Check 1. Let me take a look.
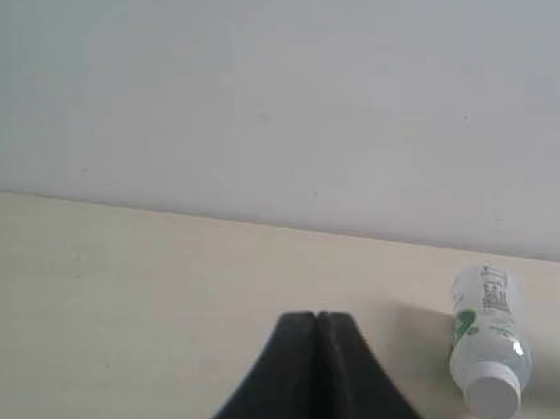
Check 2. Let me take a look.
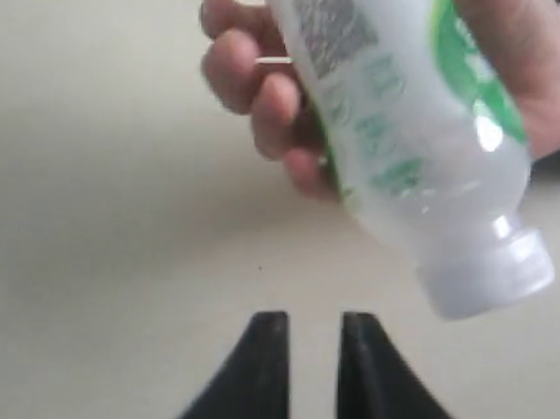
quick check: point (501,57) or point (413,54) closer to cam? point (413,54)
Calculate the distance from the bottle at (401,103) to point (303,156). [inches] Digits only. 1.7
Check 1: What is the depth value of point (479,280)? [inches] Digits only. 21.4
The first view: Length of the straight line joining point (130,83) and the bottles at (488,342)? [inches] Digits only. 16.6
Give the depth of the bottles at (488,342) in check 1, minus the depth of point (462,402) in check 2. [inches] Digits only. 5.9
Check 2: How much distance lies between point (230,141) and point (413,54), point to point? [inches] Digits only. 7.6
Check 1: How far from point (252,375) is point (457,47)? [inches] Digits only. 25.4
